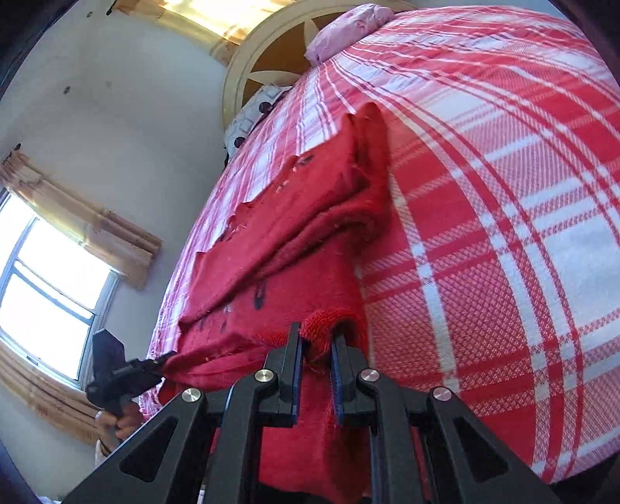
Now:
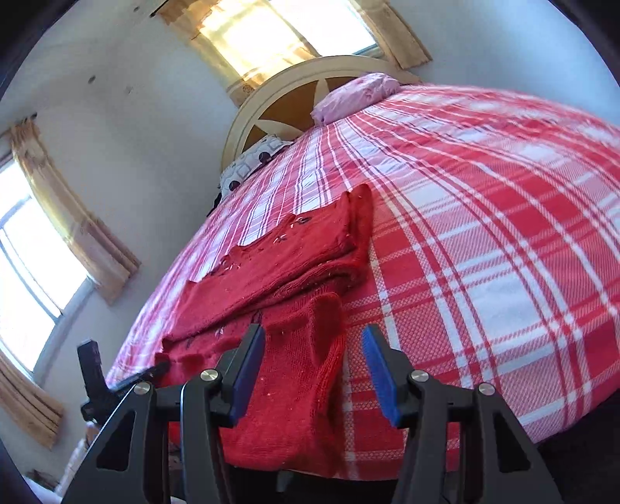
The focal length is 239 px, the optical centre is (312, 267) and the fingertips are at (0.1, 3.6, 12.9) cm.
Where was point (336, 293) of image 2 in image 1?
[346, 253]
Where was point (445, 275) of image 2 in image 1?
[508, 215]
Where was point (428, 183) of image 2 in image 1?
[452, 93]
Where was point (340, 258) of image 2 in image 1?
[349, 200]
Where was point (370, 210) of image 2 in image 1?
[383, 133]
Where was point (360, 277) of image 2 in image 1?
[380, 224]
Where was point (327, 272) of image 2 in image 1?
[332, 223]
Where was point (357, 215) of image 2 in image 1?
[366, 141]
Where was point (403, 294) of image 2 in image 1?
[449, 248]
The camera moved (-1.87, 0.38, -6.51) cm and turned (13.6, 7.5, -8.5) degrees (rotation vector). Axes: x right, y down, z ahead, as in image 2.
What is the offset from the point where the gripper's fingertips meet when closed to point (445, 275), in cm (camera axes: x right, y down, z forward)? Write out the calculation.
In image 1: (508, 215)
Lens distortion: too large to triangulate
Estimated depth: about 16.2 cm
Right of the camera: about 10.2 cm
Down from the camera: about 0.6 cm
Offset = (right, down, depth) - fingertips = (10.2, 0.6, 16.2) - (0.1, 3.6, 12.9) = (10.1, -3.0, 3.3) cm
Would the fingertips close on that exact spot? no
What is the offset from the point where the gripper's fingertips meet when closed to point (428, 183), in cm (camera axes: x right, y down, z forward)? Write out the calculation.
In image 1: (452, 93)
Lens distortion: too large to triangulate
Estimated depth: about 25.6 cm
Right of the camera: about 14.3 cm
Down from the camera: about -10.3 cm
Offset = (right, down, depth) - fingertips = (14.3, -10.3, 25.6) - (0.1, 3.6, 12.9) = (14.2, -13.9, 12.7) cm
Would the fingertips close on that exact spot? no
